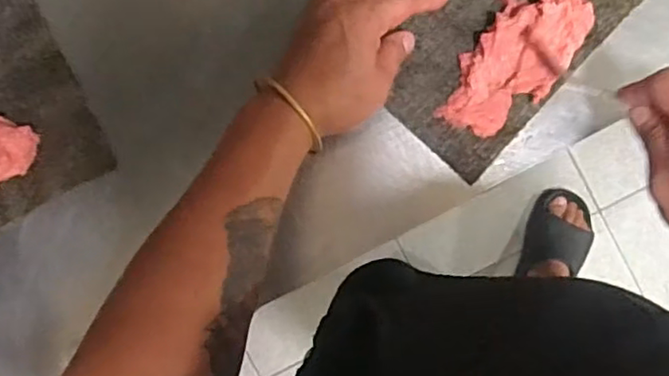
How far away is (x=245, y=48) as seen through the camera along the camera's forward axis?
0.526 meters

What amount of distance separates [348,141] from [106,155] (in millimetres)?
201

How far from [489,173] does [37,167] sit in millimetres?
368

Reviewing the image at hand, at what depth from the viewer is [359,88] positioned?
1.503 ft

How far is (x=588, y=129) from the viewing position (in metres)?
0.500

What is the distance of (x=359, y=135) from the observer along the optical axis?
20.13 inches

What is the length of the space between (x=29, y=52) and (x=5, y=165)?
0.097 m

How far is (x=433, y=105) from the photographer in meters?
0.505

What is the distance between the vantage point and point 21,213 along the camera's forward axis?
1.748 ft

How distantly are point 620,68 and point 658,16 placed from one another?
0.159 feet

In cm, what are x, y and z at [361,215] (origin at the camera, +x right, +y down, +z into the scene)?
(2.2, 2.4, 51.4)

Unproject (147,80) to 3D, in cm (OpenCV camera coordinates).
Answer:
(-15.2, -8.6, 52.5)

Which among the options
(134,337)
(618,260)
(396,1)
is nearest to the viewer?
(134,337)

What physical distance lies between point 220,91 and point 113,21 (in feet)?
0.333

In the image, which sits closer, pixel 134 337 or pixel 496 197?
pixel 134 337

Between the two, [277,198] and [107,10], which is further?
[107,10]

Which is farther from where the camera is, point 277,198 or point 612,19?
point 612,19

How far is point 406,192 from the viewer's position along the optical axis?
19.95 inches

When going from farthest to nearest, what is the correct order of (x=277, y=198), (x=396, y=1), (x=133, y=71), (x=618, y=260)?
(x=618, y=260) → (x=133, y=71) → (x=396, y=1) → (x=277, y=198)

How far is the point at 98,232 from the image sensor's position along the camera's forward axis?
527mm

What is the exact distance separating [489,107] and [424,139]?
0.180 feet

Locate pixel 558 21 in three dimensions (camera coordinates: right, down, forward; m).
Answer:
(0.164, -0.120, 0.471)

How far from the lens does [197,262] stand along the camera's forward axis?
37.7 centimetres
